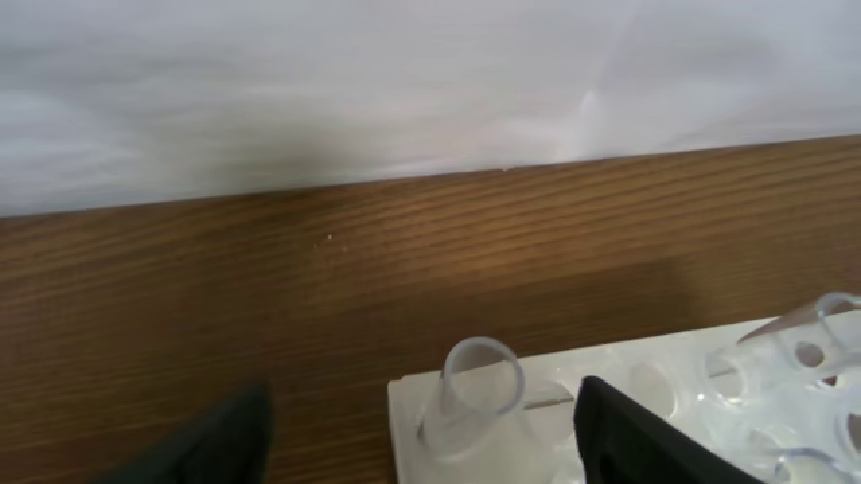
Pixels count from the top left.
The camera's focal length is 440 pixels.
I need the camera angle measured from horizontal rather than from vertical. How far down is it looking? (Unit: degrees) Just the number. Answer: 59
